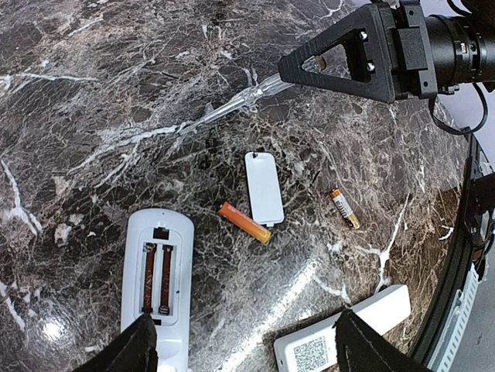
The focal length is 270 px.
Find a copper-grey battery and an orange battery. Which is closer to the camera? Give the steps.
Copper-grey battery: pixel (343, 205), depth ≈ 23.2 cm
Orange battery: pixel (229, 212), depth ≈ 19.3 cm
Depths: 19.3 < 23.2
Answer: orange battery
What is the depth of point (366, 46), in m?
0.138
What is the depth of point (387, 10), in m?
0.122
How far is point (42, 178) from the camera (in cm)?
16.0
